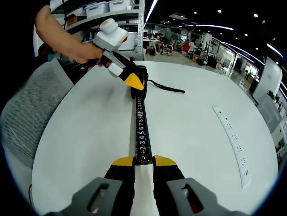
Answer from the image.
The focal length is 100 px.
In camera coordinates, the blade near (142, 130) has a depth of 152 mm.
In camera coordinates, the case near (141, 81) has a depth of 244 mm.
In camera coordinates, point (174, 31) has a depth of 3969 mm.
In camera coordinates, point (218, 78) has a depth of 511 mm.
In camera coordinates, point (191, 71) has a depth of 501 mm.
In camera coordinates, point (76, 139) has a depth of 172 mm.
